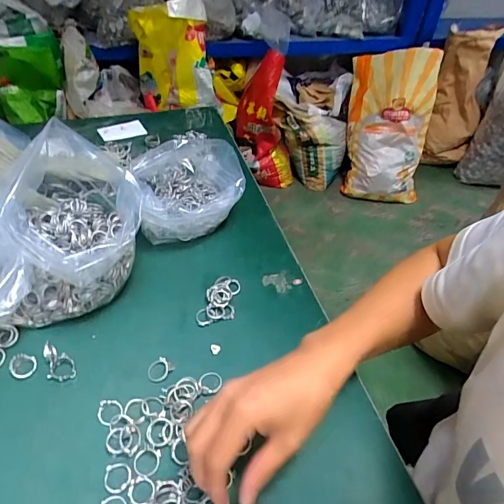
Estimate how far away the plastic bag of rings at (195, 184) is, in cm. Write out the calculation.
Edge pixels: (131, 172), (243, 172)
True size ≈ 15.1 cm
Size in the image = 243 - 131 = 112 px
Focal length ≈ 390 px
Distance from the camera = focal length × true size / size in the image = 390 × 15.1 / 112 = 52.6 cm
